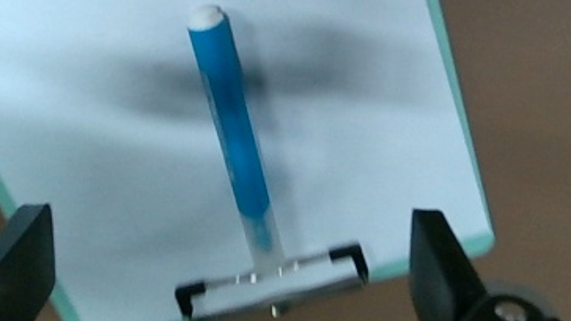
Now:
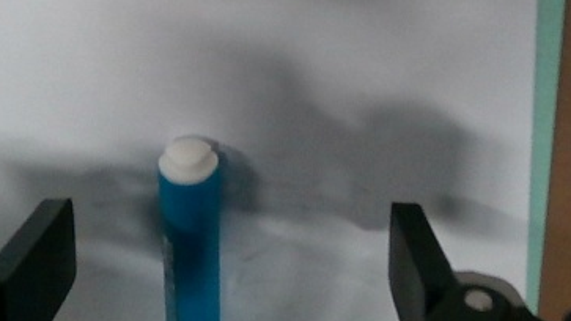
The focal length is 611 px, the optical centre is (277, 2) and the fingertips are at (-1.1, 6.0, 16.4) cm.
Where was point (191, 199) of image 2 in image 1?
[212, 44]
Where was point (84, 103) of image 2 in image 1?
[133, 0]
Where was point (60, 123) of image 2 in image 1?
[121, 17]
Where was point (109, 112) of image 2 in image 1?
[150, 2]
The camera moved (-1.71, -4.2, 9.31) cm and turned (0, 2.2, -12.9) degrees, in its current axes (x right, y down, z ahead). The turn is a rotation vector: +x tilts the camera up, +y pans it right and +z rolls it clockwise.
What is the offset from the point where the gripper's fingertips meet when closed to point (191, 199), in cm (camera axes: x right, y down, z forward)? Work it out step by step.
Same point in image 1: (212, 44)
Lens distortion: small
With the camera's turn undone = (212, 44) rotated by (0, -2.2, 12.9) degrees = (181, 26)
Parallax in y = 26 - 199 = -173 px
Pixels from centre = 26 - 2 = 24 px
Depth = (focal length × move down - pixels from centre × move ahead) / parallax = (611 × (-4.2) - 24 × 9.31) / (-173) = (-2566.2 - 223.44) / (-173) = -2789.64 / (-173) = 16.1 cm
Right of the camera = (x - centre x) × depth / focal length = (191 - 277) × 16.1 / 611 = -2.3 cm
Down from the camera = (y - centre y) × depth / focal length = (199 - 2) × 16.1 / 611 = 5.2 cm
Offset = (right, down, depth) - fingertips = (-2.3, 5.2, 16.1) - (-1.1, 6.0, 16.4) = (-1.2, -0.8, -0.3) cm
Is that point where the fingertips would close? yes
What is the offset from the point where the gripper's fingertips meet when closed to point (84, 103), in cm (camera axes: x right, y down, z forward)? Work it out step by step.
Same point in image 1: (133, 0)
Lens distortion: small
With the camera's turn undone = (133, 0) rotated by (0, -2.2, 12.9) degrees = (112, -35)
Parallax in y = -35 - 103 = -138 px
Pixels from centre = -35 - 2 = -37 px
Depth = (focal length × move down - pixels from centre × move ahead) / parallax = (611 × (-4.2) - (-37) × 9.31) / (-138) = (-2566.2 - (-344.47)) / (-138) = -2221.73 / (-138) = 16.1 cm
Right of the camera = (x - centre x) × depth / focal length = (84 - 277) × 16.1 / 611 = -5.1 cm
Down from the camera = (y - centre y) × depth / focal length = (103 - 2) × 16.1 / 611 = 2.7 cm
Offset = (right, down, depth) - fingertips = (-5.1, 2.7, 16.1) - (-1.1, 6.0, 16.4) = (-4.0, -3.3, -0.3) cm
Is that point where the fingertips would close? no
